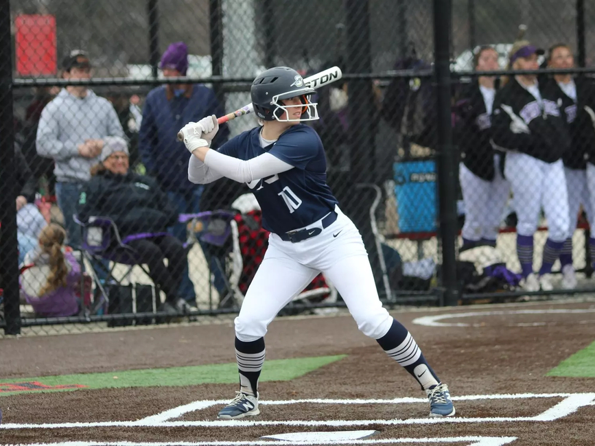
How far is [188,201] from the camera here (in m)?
18.2

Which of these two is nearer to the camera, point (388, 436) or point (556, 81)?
point (388, 436)

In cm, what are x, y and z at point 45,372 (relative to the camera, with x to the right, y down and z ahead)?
(-158, 93, 1294)

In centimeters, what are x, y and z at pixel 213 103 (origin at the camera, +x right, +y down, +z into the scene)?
(-71, -102, 1763)

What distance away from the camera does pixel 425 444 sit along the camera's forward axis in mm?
8177

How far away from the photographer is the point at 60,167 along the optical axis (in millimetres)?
17248

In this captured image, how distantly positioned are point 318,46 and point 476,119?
2.59 meters

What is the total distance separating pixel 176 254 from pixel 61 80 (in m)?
1.81

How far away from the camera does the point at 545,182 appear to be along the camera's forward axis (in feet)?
60.6

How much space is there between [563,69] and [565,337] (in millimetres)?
4543

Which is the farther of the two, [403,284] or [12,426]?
[403,284]

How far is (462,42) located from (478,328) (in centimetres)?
2827

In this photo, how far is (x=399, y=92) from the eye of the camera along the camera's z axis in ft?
61.4

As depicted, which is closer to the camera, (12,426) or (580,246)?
(12,426)

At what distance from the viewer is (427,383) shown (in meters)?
9.68

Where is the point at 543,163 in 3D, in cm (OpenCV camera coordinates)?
(220, -53, 1850)

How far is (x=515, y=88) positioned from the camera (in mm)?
18675

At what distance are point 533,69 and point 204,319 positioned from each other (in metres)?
3.67

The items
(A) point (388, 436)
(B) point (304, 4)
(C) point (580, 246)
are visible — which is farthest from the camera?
(C) point (580, 246)

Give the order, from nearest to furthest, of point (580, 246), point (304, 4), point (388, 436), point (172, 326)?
point (388, 436), point (172, 326), point (304, 4), point (580, 246)

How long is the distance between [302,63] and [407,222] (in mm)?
2059

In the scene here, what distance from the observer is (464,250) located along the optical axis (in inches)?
777

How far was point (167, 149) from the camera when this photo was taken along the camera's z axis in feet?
58.3
